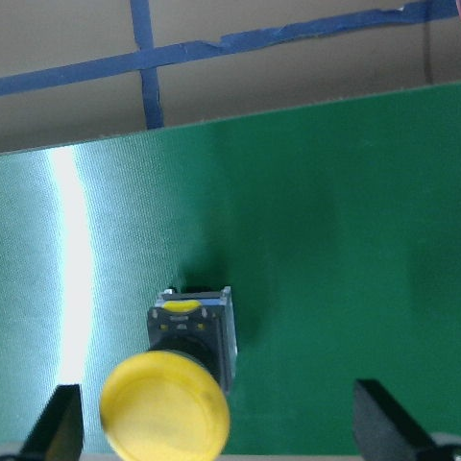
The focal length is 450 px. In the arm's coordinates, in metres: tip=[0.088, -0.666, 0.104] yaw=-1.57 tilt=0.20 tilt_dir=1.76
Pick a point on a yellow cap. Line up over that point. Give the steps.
Yellow cap: at (165, 408)
Where the gripper would land: (214, 391)
Offset right in the image ≈ -0.011 m
Offset up in the image ≈ 0.008 m (measured parallel to the ground, though from here the point appears below the landing spot)
Image right, in the arm's axes = (cos(yaw), sin(yaw)) = (cos(-1.57), sin(-1.57)) = (0.001, -1.000)
Image up, in the arm's axes = (-sin(yaw), cos(yaw)) = (1.000, 0.001)
Move = offset right · image right + offset up · image up = -0.011 · (0.001, -1.000) + 0.008 · (1.000, 0.001) = (0.008, 0.011) m
Target = tip + move = (0.088, -0.666) + (0.008, 0.011) = (0.096, -0.655) m
Length of the move = √(0.008² + 0.011²) = 0.014 m
Lined up already (within 0.02 m)? 0.014 < 0.02, so yes
